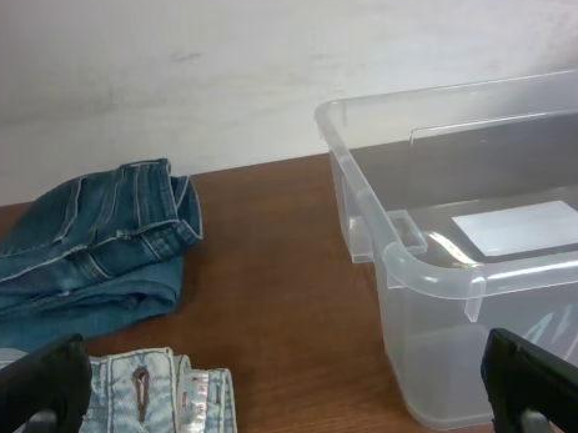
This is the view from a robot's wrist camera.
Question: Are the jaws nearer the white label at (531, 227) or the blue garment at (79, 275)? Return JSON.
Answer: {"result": "blue garment"}

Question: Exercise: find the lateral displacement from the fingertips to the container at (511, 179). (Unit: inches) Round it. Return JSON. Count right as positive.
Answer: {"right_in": 10}

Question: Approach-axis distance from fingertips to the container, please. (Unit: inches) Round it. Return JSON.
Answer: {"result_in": 14}

